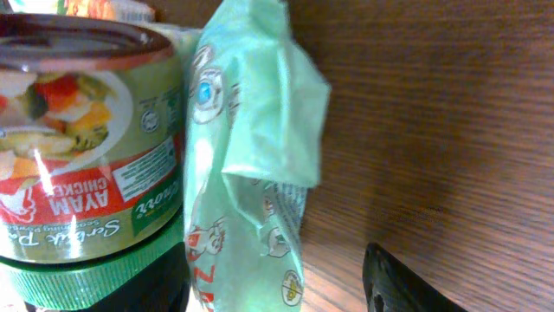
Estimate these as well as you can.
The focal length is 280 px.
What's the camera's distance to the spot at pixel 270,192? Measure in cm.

around 8.5 centimeters

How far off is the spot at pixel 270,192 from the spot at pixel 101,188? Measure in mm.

around 46 millimeters

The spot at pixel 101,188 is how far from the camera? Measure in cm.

around 7.5 centimeters

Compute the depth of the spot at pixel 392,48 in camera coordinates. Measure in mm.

around 79 millimeters

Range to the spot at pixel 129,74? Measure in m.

around 0.069 meters

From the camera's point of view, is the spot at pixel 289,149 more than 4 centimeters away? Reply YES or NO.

YES

